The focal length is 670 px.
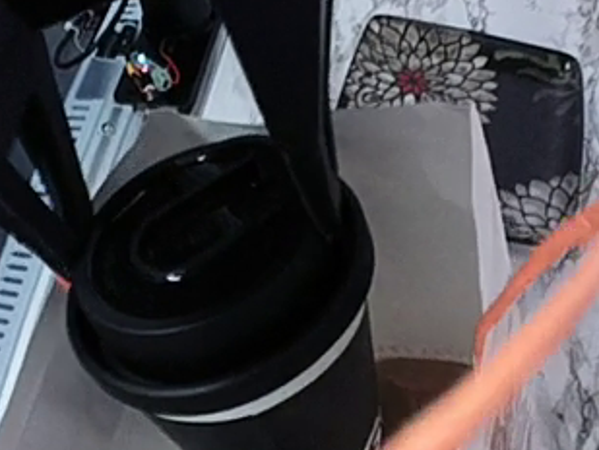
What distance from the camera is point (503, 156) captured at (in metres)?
0.501

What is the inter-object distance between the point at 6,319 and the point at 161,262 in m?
0.351

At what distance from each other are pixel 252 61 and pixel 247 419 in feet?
0.280

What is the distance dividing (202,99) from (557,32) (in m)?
0.333

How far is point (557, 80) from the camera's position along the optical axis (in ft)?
1.711

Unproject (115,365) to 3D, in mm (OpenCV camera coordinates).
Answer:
(-46, 36, 162)

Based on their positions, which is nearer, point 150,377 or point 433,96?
point 150,377

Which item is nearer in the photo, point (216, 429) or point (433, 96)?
point (216, 429)

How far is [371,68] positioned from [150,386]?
0.431 metres

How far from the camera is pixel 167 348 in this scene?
149 millimetres

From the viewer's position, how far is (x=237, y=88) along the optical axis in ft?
1.815

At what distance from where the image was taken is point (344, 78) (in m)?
0.553

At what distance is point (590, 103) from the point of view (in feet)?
1.756

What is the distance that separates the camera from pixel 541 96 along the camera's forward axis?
1.711 ft

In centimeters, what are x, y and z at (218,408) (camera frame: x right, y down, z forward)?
(-1.9, 4.2, 15.1)

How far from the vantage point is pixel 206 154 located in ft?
0.612

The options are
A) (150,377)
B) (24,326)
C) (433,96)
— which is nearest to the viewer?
(150,377)

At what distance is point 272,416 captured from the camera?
16.0 cm

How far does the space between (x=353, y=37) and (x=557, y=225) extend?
248 millimetres

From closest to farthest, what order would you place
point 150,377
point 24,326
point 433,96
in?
point 150,377 < point 24,326 < point 433,96

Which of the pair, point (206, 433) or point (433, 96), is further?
point (433, 96)

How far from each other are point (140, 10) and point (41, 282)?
0.928 ft

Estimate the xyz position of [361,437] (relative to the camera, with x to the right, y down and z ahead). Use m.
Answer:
(0.019, 0.066, 0.201)
